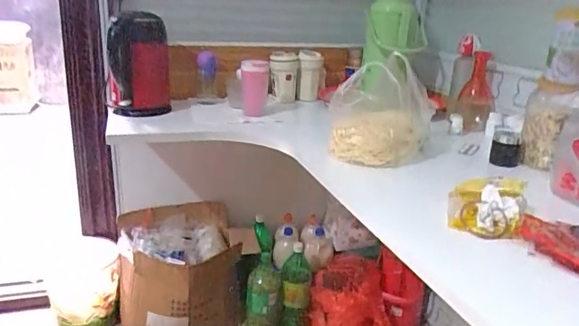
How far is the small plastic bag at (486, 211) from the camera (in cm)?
72.6
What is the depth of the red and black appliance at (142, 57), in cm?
127.6
